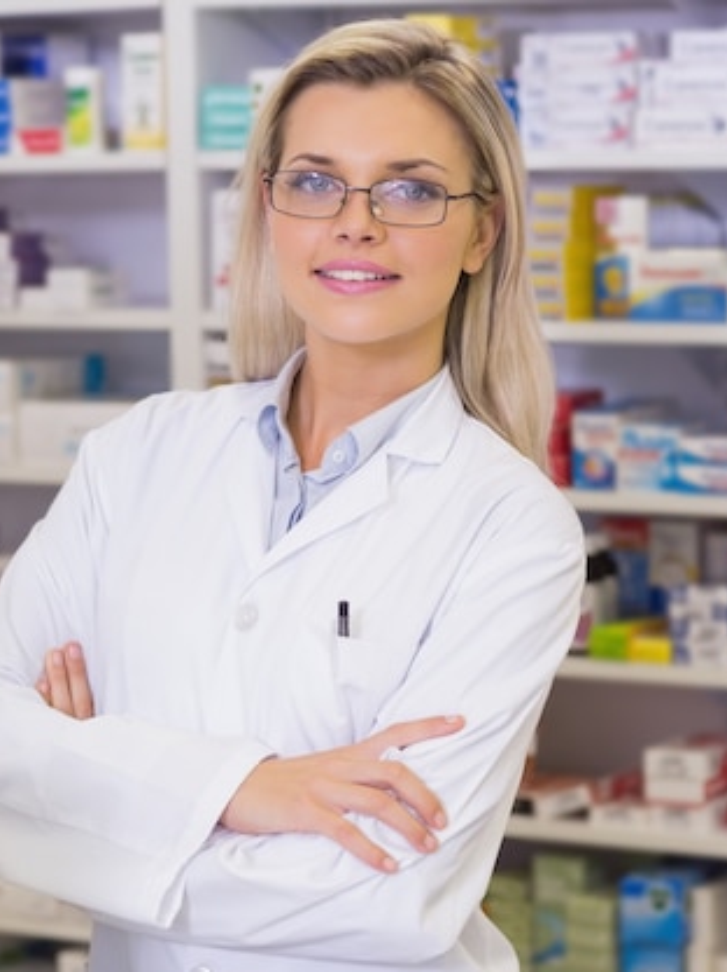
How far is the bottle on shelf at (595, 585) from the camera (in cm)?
419.5
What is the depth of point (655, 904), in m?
4.188
